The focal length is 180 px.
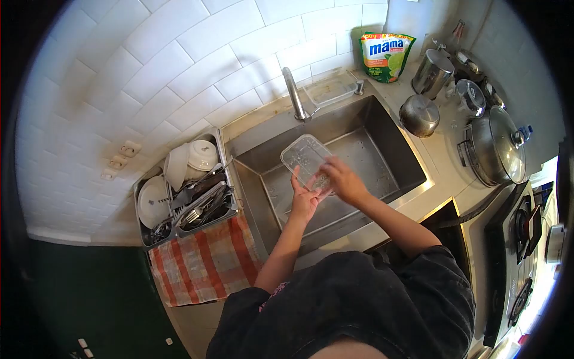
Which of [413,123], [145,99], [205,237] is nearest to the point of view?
[145,99]

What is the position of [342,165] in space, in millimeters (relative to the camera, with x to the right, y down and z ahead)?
(130, -48, 445)

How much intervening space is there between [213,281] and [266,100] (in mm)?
661

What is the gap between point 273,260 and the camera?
0.41 m

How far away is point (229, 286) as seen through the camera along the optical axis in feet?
1.71

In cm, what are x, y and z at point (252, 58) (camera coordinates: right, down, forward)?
(-10.3, -34.9, 41.7)

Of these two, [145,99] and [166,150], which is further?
[166,150]

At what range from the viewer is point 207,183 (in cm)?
51.5

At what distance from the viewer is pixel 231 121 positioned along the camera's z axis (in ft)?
2.06

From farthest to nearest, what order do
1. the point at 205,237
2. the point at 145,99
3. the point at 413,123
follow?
the point at 205,237
the point at 413,123
the point at 145,99

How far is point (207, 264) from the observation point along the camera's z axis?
54.6 cm

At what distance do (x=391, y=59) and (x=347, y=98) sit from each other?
0.23 metres

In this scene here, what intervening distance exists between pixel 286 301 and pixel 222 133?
59.3cm

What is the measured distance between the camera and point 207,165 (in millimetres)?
560

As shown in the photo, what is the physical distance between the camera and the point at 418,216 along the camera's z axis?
473mm

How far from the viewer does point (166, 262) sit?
58.2 cm

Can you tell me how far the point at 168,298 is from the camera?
0.56 m

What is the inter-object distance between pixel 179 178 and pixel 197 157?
0.09 m

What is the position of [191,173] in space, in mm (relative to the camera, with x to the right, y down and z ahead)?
(-327, -35, 549)

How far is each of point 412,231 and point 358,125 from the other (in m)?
0.56

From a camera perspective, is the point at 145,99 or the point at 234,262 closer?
the point at 145,99

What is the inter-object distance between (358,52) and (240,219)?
71.2cm

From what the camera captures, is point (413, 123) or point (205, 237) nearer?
point (413, 123)
